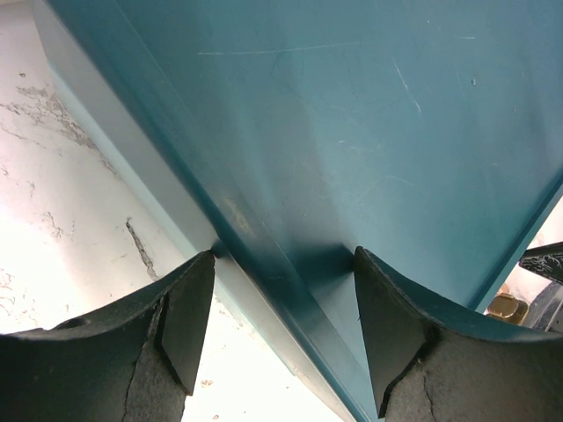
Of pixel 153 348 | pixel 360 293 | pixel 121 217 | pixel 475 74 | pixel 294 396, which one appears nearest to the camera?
pixel 153 348

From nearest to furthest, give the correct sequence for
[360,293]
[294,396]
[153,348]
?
[153,348]
[360,293]
[294,396]

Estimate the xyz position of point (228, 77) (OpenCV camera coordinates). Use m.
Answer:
(-0.020, -0.046, 0.118)

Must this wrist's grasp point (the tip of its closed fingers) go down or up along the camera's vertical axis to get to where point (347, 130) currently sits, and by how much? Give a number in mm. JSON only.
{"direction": "up", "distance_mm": 53}

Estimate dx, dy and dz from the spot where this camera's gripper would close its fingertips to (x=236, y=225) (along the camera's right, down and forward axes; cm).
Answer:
(-1.6, -1.4, -3.0)

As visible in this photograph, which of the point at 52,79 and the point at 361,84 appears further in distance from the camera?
the point at 52,79

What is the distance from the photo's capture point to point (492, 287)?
20.1 centimetres

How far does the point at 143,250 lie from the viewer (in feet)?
0.84

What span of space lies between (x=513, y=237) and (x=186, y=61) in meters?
0.22

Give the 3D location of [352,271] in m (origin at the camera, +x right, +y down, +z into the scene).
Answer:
(0.029, 0.026, 0.150)

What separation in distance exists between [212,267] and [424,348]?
3.58 inches

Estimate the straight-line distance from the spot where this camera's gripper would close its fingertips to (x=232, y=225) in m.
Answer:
0.04

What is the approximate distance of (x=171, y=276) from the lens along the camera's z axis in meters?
0.11

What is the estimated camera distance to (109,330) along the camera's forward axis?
0.07m

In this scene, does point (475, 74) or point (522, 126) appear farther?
point (522, 126)

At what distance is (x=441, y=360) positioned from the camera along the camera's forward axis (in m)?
0.07

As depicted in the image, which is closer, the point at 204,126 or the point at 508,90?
the point at 204,126

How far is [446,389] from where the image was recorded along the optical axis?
0.211 ft

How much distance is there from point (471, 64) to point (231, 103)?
0.469 ft

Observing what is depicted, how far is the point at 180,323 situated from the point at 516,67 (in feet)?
0.77

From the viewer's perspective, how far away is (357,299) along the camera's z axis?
14.3cm

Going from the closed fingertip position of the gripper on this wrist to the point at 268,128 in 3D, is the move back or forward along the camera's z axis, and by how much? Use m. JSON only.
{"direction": "back", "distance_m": 0.023}

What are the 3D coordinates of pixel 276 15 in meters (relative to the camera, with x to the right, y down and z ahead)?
(-0.004, -0.073, 0.126)

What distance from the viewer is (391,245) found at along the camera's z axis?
162 millimetres

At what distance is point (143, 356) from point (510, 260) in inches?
8.57

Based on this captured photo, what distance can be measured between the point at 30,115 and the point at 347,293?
0.22m

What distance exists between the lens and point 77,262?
0.769ft
